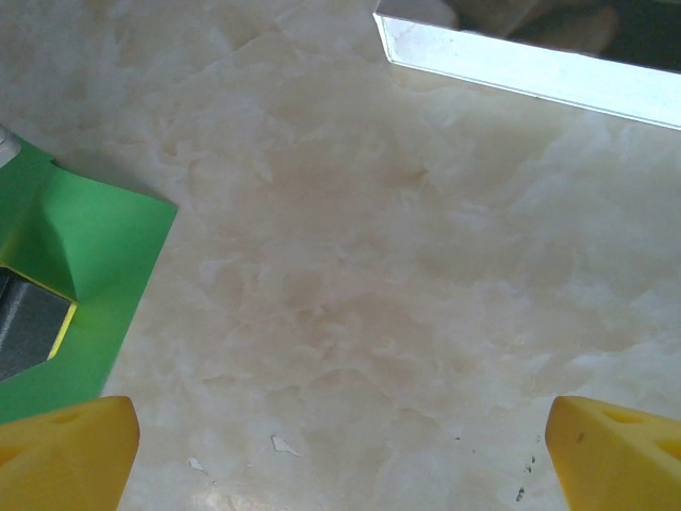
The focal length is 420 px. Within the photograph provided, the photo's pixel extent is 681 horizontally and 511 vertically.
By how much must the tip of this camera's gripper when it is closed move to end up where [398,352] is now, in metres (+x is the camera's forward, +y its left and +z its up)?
(0.111, -0.028, -0.010)

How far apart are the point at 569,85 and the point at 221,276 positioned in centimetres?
19.7

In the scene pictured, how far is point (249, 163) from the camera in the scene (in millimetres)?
243

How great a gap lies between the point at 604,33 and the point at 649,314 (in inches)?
4.57

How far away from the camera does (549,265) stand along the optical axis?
191mm

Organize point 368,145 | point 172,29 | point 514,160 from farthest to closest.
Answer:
point 172,29 > point 368,145 > point 514,160

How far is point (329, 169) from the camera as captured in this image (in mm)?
228

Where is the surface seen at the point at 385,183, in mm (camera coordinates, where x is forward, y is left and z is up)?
(218, -23, 40)

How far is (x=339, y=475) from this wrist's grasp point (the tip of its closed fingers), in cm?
13.1

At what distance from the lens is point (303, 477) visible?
0.209 m

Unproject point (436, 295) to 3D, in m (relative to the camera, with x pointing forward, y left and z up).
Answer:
(0.203, -0.047, -0.017)

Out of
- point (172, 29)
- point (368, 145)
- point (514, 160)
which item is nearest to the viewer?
point (514, 160)

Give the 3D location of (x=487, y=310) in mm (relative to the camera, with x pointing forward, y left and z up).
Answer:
(196, -69, -23)

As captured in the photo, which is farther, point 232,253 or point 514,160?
point 232,253

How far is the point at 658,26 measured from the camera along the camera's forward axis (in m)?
0.155

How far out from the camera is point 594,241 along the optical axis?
18.7cm

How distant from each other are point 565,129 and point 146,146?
9.52 inches

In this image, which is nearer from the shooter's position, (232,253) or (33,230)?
(232,253)

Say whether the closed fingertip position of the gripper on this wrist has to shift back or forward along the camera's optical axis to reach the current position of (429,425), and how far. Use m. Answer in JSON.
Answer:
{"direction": "forward", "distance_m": 0.102}

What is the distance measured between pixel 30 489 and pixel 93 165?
263mm

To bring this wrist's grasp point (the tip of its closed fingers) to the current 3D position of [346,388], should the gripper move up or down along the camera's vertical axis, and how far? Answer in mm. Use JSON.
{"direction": "down", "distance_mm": 29}

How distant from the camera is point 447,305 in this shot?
0.201 meters

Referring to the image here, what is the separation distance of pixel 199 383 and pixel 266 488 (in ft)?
0.216

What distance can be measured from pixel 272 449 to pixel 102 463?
146 mm

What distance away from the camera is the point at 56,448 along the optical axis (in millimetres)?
69

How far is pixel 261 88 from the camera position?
0.813ft

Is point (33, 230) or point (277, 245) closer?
point (277, 245)
